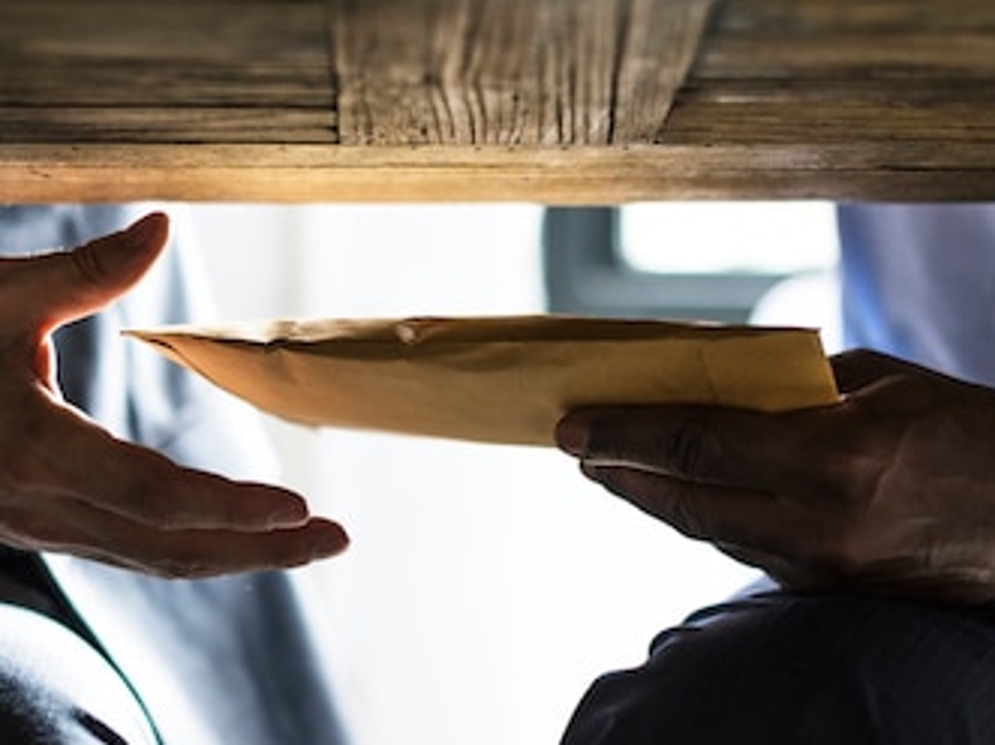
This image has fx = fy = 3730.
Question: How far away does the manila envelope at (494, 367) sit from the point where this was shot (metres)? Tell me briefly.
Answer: The camera is separated from the manila envelope at (494, 367) by 1.20 meters.

